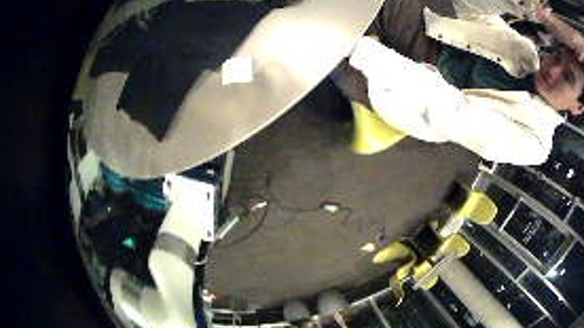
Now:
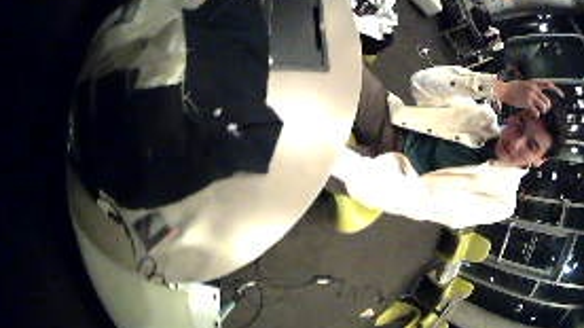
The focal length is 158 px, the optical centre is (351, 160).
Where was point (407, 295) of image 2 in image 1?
[407, 238]
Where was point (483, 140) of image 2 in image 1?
[524, 72]
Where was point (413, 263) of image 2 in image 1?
[419, 208]
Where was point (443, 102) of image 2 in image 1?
[485, 17]
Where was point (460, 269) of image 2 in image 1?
[461, 227]
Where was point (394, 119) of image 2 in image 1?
[429, 30]
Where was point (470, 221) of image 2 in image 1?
[501, 152]
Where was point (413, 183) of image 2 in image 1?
[447, 88]
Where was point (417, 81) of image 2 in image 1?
out of view
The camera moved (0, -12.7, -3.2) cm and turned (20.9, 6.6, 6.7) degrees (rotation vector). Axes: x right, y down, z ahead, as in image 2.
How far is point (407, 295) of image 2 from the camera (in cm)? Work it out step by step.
Same point in image 1: (407, 238)
Lens distortion: too large to triangulate
Depth: about 189.0 cm
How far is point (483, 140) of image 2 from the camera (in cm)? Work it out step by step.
Same point in image 1: (524, 72)
Lens distortion: too large to triangulate
Depth: about 44.2 cm
